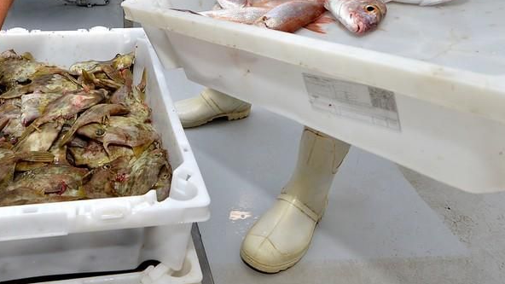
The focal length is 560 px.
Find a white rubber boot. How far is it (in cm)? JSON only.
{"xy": [296, 205], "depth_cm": 102.2}
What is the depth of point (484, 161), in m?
0.576
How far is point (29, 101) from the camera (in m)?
0.926
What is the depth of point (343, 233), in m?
1.055
